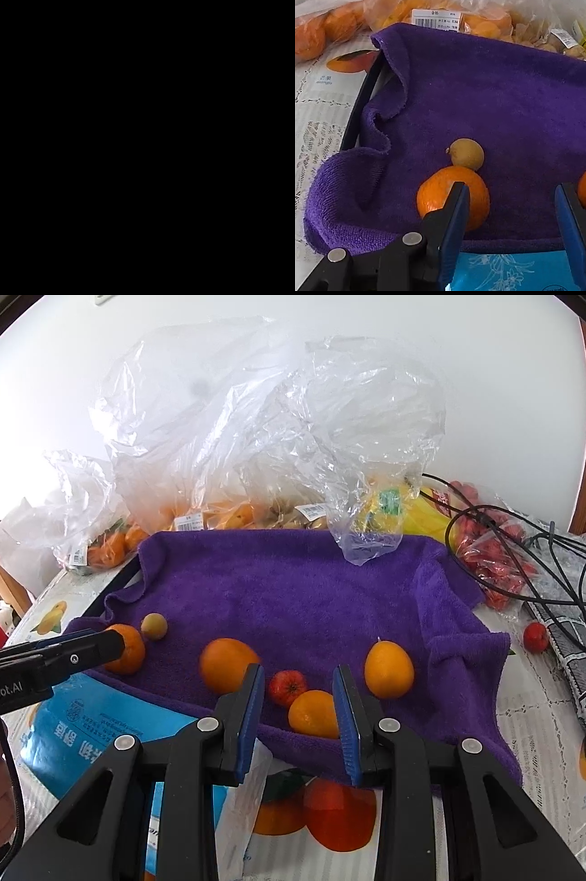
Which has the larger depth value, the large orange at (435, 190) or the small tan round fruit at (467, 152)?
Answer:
That would be the small tan round fruit.
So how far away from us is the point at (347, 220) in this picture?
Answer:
Estimated at 13.5 centimeters.
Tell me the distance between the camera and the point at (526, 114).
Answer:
I'd say 23.5 centimeters.
